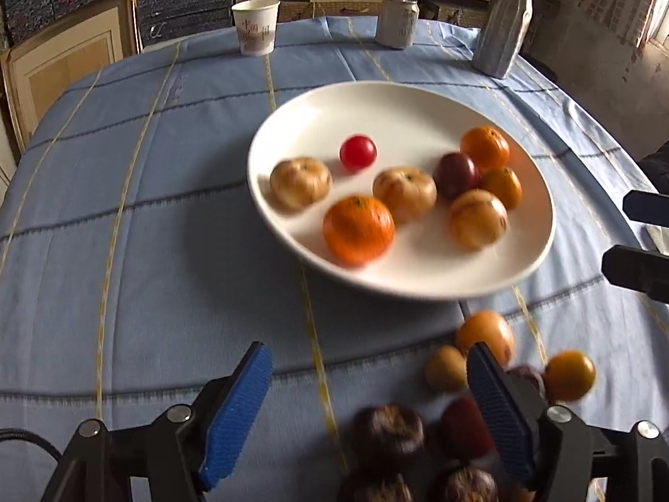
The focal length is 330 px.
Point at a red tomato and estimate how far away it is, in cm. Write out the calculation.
Position in the image: (356, 151)
Opposite edges: (340, 160), (374, 144)
Apparent size = √((374 - 340)² + (160 - 144)²) = 38 px
Physical size ≈ 3.1 cm
Distance = focal length · physical size / apparent size = 330 · 3.1 / 38 = 26.9 cm
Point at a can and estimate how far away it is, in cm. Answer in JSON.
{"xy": [399, 14], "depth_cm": 41.7}
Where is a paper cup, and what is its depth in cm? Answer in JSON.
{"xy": [257, 14], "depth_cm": 35.5}
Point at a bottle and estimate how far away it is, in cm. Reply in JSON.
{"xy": [510, 12], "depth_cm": 37.2}
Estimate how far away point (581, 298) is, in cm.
24.7
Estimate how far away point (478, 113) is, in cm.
31.7
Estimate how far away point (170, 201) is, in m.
0.249
